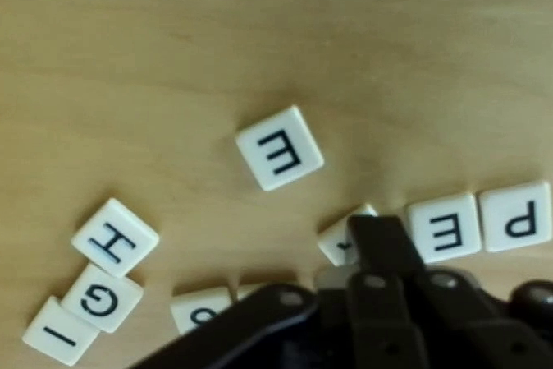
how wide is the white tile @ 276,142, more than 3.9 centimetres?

no

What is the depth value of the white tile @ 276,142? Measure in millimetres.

Around 161 millimetres.

